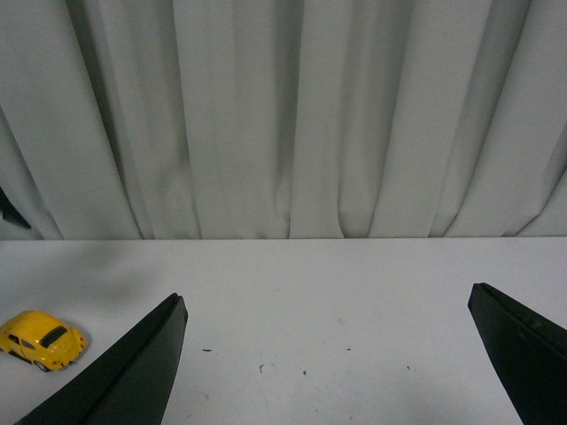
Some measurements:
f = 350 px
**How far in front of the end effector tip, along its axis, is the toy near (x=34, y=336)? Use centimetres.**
About 17.2 centimetres along the axis.

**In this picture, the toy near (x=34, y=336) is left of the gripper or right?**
Confirmed: left.

